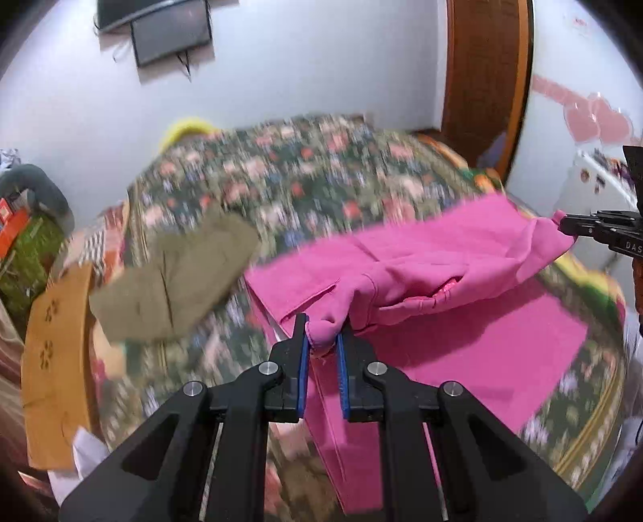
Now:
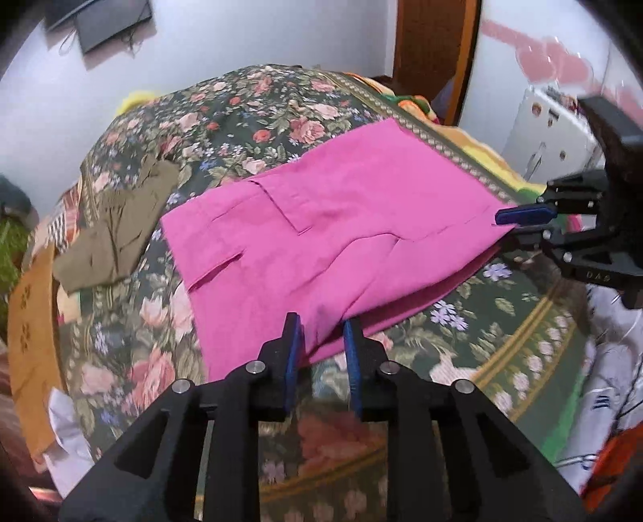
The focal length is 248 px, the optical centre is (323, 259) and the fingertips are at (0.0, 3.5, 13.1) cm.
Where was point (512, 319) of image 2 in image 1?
[576, 428]
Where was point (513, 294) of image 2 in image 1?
[579, 404]
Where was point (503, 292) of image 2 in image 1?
[572, 402]
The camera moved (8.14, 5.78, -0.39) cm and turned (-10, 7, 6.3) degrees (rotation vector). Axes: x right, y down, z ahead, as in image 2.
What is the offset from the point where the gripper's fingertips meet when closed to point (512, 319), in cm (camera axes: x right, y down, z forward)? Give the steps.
Same point in image 1: (576, 428)
Lens distortion: too large to triangulate
Estimated depth ≈ 12.6 cm
Right of the camera ≈ 12.6 cm
Down from the camera ≈ 4.1 cm
Offset = (right, down, depth) - fingertips = (12.6, 4.1, 12.6) - (0.0, 3.5, 13.1) = (12.6, 0.6, -0.5) cm
Is that point where the fingertips would close? no
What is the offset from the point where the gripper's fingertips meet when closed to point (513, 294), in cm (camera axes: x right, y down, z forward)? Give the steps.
Same point in image 1: (579, 404)
Lens distortion: too large to triangulate
Estimated depth ≈ 14.4 cm
Right of the camera ≈ 14.2 cm
Down from the camera ≈ 2.7 cm
Offset = (right, down, depth) - fingertips = (14.2, 2.7, 14.4) - (0.0, 3.5, 13.1) = (14.2, -0.8, 1.3) cm
Is that point where the fingertips would close? no
